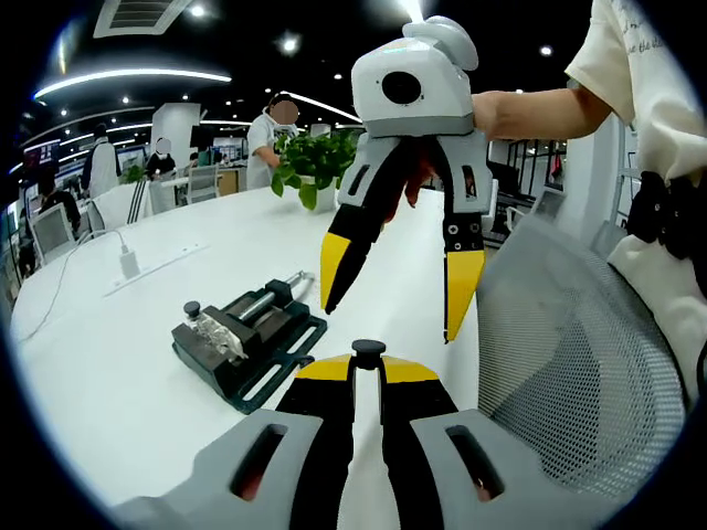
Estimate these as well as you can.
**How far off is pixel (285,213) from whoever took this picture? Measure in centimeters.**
About 78.4 cm.

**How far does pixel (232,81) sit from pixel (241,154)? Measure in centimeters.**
I'd say 214.4 cm.

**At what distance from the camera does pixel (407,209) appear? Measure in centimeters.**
About 97.6 cm.

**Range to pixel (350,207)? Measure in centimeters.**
Close to 15.2 cm.

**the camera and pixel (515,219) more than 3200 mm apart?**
Nope.

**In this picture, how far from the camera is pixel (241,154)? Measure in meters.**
It's 5.133 m away.

